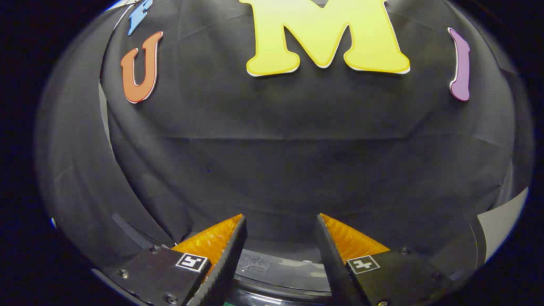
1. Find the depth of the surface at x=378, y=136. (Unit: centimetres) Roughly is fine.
The camera is 34 centimetres from the surface at x=378, y=136.
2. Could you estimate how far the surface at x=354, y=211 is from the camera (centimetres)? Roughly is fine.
Roughly 47 centimetres.
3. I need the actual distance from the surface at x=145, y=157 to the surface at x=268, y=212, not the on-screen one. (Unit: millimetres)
Close to 620 millimetres.
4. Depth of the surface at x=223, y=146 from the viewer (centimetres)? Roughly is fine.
47 centimetres.
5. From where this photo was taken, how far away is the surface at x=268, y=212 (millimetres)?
It's 565 millimetres away.
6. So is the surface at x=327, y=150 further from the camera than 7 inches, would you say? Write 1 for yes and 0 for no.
1
